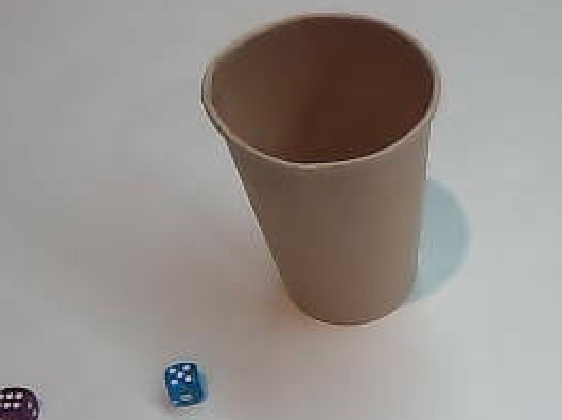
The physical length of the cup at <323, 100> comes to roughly 10.5 centimeters.
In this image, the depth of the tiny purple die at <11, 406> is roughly 33.8 centimeters.
